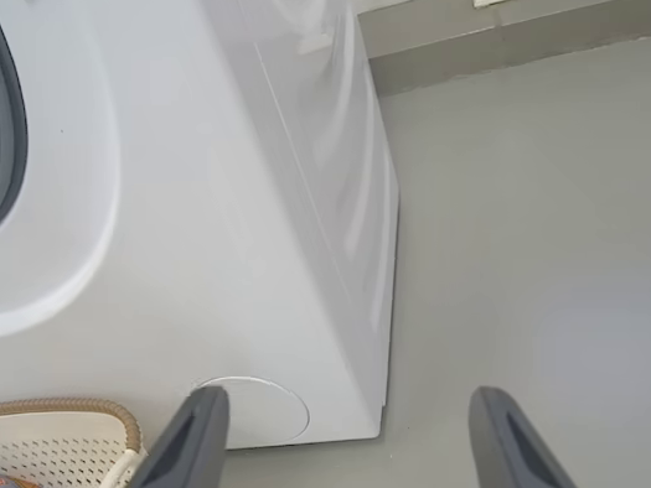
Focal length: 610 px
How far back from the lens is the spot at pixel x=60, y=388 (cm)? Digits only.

55

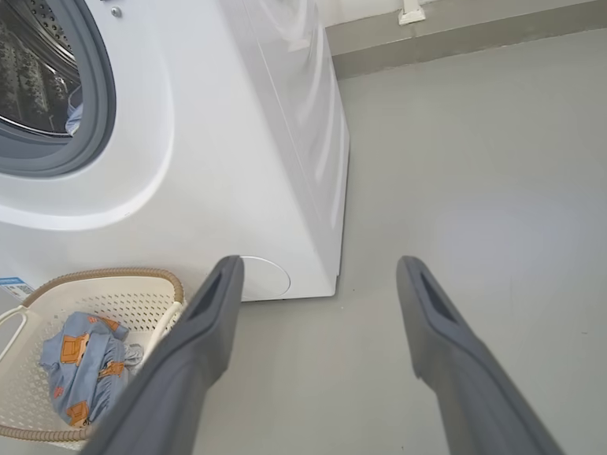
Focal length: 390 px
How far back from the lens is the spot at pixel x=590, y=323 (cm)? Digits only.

47

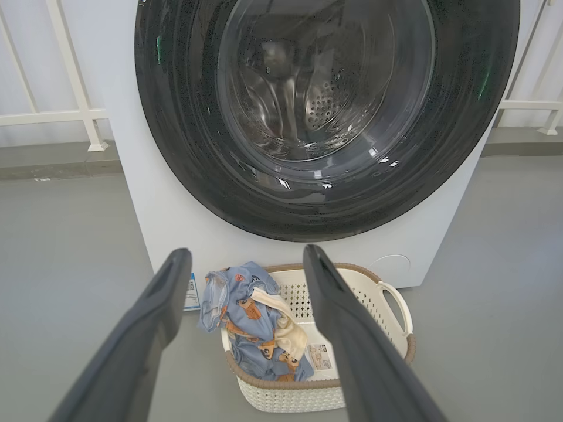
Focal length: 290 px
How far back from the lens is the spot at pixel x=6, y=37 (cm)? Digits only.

83

